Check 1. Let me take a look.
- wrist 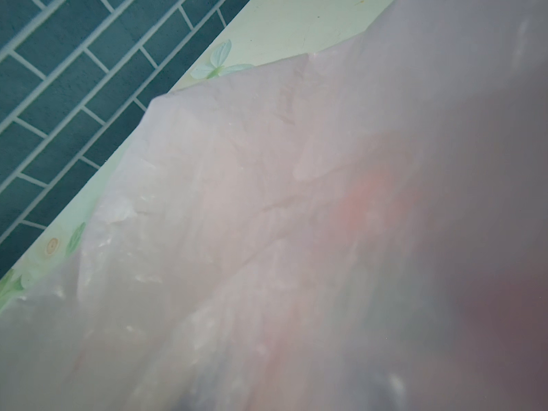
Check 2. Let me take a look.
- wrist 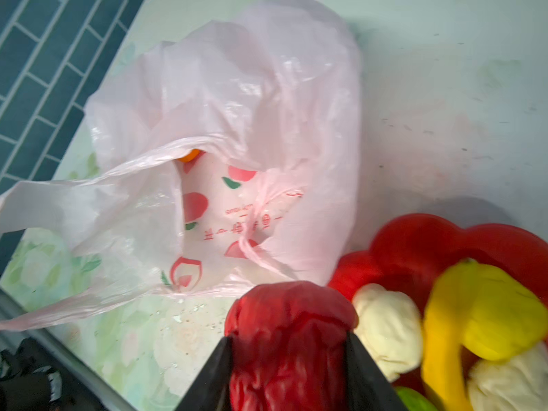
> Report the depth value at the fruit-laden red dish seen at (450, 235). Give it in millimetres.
217
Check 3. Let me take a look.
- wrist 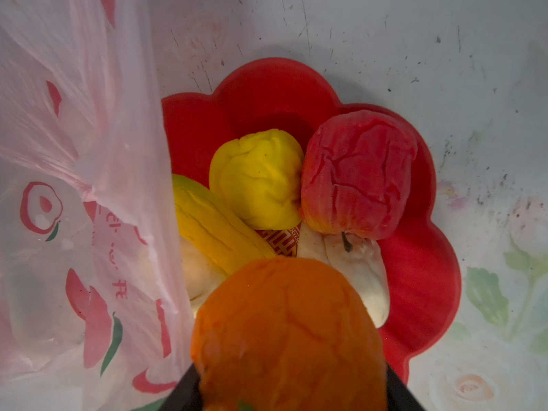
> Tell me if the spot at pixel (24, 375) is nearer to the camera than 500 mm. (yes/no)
yes
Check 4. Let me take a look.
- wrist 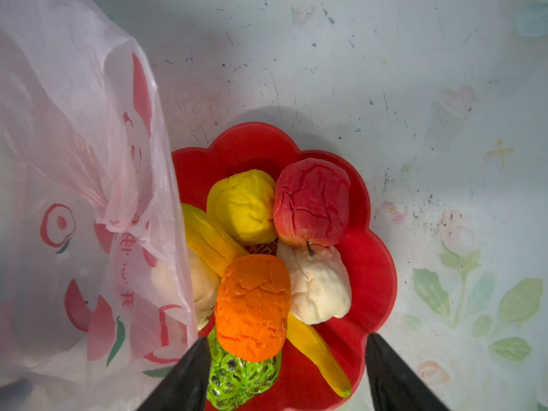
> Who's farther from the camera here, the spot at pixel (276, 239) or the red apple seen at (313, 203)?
spot at pixel (276, 239)
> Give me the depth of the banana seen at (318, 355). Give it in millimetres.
181
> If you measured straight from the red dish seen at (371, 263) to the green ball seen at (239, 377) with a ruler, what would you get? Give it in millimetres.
139
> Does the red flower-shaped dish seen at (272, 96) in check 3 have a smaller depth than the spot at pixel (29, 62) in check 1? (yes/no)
yes
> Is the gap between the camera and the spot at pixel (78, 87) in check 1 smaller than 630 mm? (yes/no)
yes
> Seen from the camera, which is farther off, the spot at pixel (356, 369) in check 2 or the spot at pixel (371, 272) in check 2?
spot at pixel (371, 272) in check 2
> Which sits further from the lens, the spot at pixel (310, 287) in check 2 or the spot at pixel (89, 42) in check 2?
spot at pixel (89, 42) in check 2
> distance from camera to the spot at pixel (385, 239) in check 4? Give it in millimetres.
242
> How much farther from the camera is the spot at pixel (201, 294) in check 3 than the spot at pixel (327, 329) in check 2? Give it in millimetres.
74
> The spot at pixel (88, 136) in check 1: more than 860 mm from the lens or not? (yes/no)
no
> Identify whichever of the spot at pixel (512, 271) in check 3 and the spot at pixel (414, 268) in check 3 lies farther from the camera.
spot at pixel (512, 271) in check 3
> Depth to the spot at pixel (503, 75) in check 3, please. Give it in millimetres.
177
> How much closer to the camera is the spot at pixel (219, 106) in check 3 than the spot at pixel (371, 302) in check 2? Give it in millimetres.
35
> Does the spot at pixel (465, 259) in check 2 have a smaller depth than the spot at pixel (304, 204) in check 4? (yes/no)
no
